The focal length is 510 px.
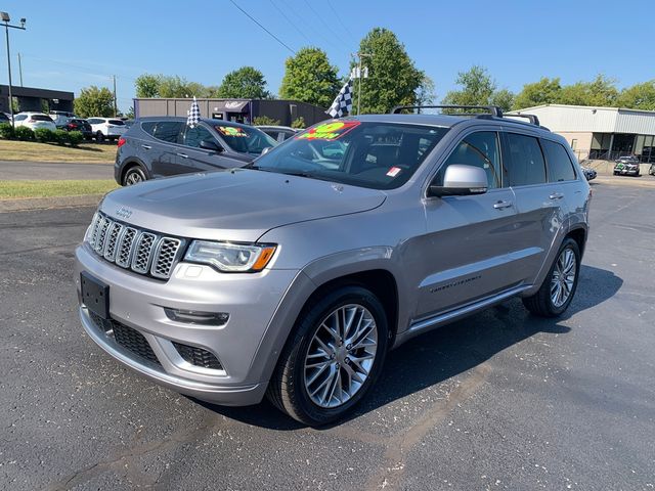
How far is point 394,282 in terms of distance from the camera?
312 centimetres

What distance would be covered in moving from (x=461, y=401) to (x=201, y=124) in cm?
738

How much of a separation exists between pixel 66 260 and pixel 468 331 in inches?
177

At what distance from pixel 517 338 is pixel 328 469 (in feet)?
8.71

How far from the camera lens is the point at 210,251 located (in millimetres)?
2525

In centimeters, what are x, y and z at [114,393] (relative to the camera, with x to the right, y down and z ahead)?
(-131, 91, 316)

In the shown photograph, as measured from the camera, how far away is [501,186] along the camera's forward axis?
4.11 m

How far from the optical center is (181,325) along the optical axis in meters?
2.50

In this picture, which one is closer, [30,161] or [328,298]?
[328,298]

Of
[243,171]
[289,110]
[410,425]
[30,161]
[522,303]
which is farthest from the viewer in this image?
[289,110]

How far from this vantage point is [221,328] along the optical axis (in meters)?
2.47

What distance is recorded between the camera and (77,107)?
6994 centimetres

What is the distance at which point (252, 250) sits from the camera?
2.51 metres

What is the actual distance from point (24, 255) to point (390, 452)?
5.09 meters

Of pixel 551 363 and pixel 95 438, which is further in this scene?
pixel 551 363

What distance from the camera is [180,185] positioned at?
325 centimetres

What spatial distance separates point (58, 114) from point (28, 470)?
47055mm

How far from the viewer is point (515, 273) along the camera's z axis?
4.25 meters

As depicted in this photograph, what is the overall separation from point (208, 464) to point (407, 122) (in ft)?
9.14

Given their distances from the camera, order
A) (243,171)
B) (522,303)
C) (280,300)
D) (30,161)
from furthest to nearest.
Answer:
(30,161)
(522,303)
(243,171)
(280,300)

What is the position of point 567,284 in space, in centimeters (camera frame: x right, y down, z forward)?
(247, 41, 529)

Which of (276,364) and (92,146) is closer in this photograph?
(276,364)

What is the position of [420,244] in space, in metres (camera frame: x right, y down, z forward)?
(0.58, 0.00, 3.22)
